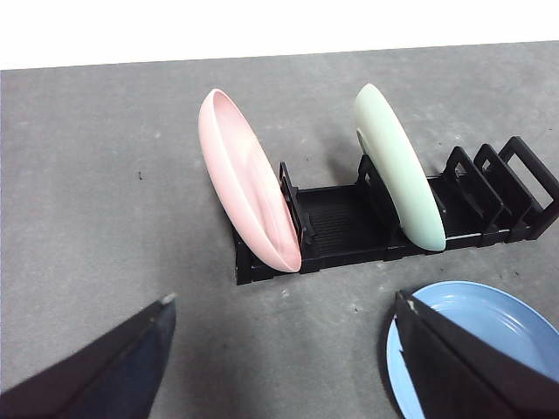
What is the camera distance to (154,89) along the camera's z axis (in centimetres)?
65.6

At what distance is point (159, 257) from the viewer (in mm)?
453

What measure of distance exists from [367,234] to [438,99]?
37.0 cm

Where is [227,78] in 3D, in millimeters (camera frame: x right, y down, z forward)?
(-103, -232, 700)

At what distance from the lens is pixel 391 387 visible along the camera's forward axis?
371 millimetres

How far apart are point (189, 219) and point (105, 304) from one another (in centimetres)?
13.6

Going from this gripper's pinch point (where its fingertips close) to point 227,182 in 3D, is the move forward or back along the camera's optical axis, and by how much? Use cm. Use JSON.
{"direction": "forward", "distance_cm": 18.3}

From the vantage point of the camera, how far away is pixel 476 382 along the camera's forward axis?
78mm

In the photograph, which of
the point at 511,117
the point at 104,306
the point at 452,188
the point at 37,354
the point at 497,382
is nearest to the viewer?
the point at 497,382

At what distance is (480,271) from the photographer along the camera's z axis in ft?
1.605

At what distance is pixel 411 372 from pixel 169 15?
2.312 ft

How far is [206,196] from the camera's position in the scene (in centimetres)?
51.8

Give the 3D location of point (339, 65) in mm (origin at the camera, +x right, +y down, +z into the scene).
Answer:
(102, -280, 767)

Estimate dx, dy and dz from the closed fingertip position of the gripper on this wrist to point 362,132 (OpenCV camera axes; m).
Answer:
(0.075, -0.107, 0.270)

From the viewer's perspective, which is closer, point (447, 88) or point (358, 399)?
point (358, 399)

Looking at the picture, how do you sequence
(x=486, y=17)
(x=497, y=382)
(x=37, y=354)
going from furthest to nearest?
(x=486, y=17) → (x=37, y=354) → (x=497, y=382)

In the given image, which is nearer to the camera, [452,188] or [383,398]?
[383,398]

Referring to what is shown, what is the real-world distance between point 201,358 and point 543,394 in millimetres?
359

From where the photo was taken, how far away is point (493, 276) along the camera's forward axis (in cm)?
48.6

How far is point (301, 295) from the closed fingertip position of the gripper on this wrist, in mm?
325

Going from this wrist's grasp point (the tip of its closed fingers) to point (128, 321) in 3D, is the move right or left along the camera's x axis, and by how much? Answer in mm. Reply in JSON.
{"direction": "left", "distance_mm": 42}

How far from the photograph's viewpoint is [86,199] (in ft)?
1.626

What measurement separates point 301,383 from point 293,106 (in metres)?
0.444

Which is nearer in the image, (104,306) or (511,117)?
(104,306)

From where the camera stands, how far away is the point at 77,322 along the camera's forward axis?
39.5 cm

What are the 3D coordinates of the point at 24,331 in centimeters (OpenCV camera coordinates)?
(-25.3, 11.7, 38.4)

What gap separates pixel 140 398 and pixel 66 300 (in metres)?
0.365
